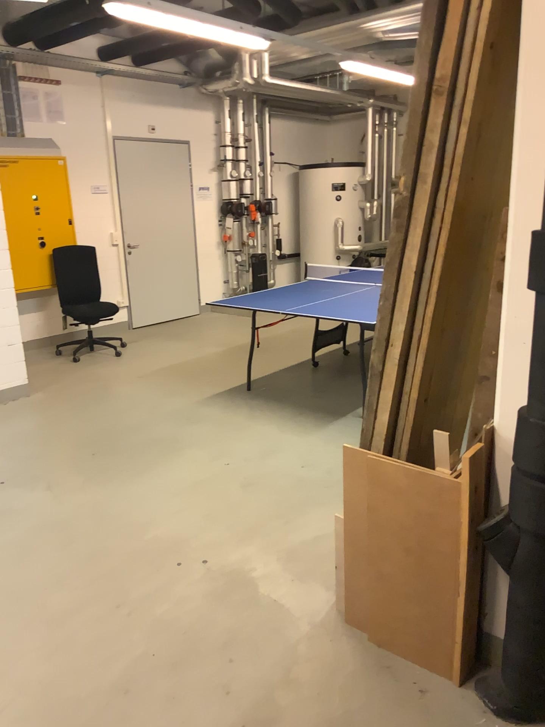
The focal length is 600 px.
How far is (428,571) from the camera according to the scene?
1.91 meters

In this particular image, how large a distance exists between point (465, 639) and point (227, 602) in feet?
2.96

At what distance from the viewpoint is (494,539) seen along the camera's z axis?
1731 mm

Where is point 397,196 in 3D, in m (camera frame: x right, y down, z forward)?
(0.38, -0.48, 1.83)

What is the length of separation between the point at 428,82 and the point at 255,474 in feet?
7.62

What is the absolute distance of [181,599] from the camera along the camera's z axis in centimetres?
237

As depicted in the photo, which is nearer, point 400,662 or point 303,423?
point 400,662

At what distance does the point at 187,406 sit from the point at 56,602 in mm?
2277

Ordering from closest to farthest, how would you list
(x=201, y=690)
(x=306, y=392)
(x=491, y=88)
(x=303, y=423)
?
(x=491, y=88), (x=201, y=690), (x=303, y=423), (x=306, y=392)

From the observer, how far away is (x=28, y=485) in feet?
11.1

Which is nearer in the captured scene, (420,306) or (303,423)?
(420,306)

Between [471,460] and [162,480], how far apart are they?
2.02 metres

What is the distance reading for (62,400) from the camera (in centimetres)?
472

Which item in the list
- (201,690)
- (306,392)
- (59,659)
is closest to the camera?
(201,690)

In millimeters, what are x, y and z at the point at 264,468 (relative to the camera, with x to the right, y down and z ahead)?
(-43, 656, 3492)

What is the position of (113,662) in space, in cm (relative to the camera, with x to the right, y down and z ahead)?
(-54, 105, 206)

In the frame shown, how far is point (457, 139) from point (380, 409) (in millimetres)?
885

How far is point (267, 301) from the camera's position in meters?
4.71

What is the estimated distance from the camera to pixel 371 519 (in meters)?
2.06

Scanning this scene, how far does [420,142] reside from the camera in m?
1.74

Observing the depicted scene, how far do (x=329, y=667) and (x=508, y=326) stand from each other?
1.26 metres

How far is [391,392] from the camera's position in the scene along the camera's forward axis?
2.02 m

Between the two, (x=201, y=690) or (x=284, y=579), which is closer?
(x=201, y=690)
